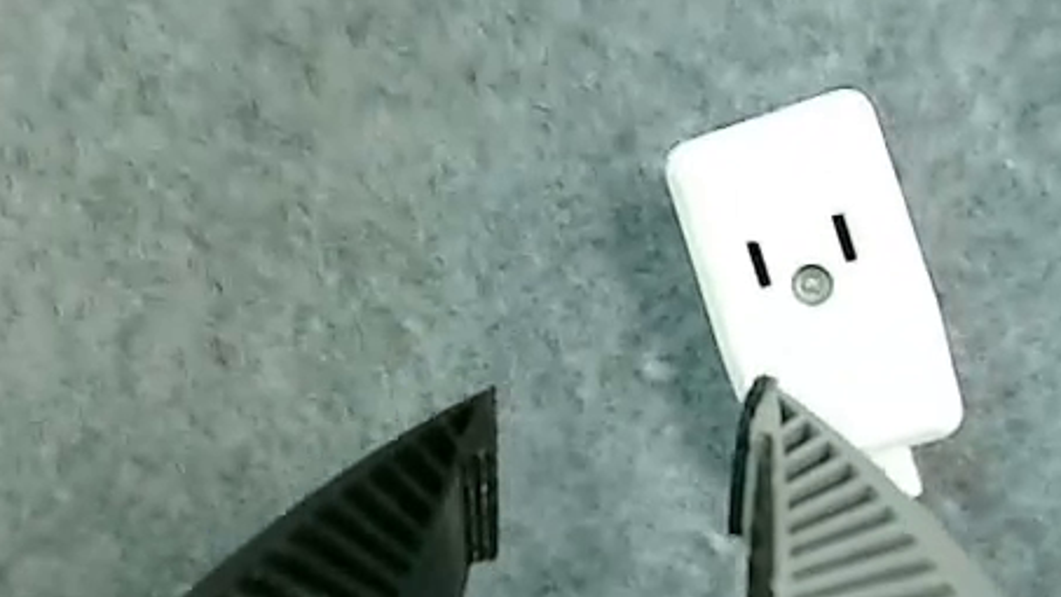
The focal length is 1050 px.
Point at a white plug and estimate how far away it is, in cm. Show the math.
Location: (799, 237)
Edges: (720, 343), (929, 275)
Size in the image = √((929 - 720)² + (343 - 275)²) = 220 px
Actual size ≈ 2.8 cm
Depth = focal length × actual size / size in the image = 1050 × 2.8 / 220 = 13.4 cm
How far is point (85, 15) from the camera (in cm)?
19.9
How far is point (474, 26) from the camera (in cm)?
17.6
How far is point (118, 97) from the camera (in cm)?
19.6
